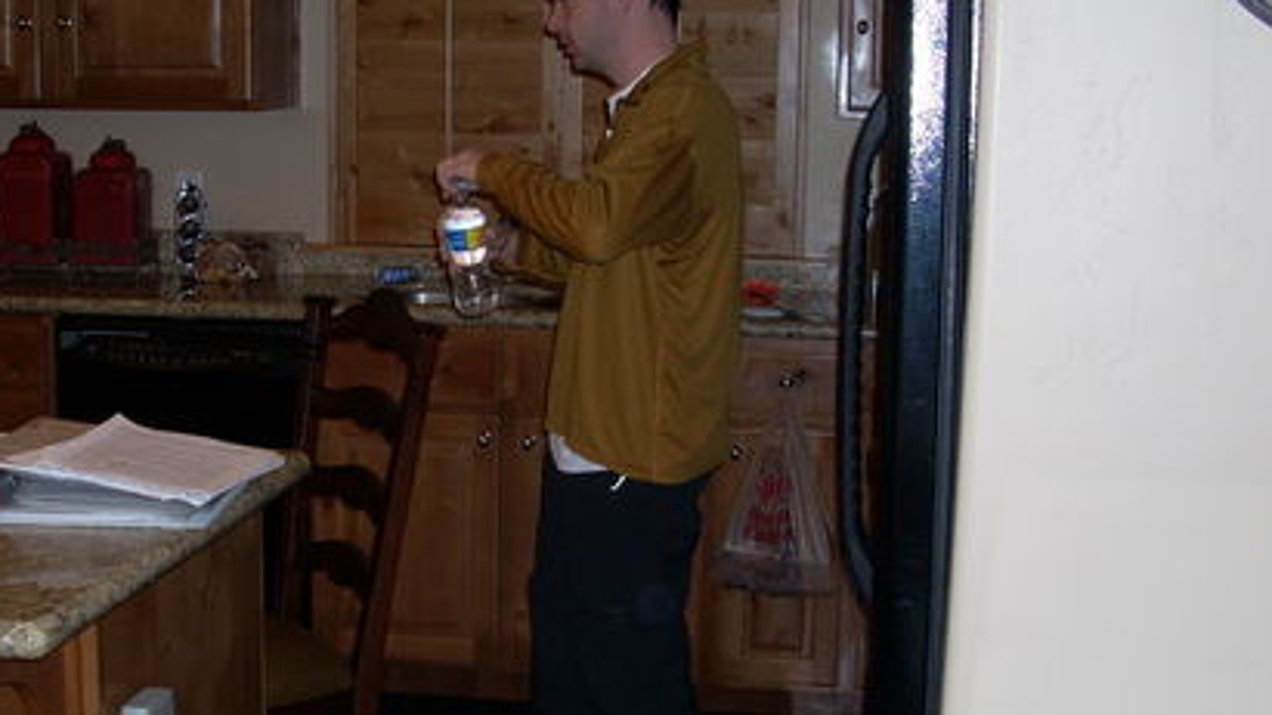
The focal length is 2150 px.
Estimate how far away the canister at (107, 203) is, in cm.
514.2
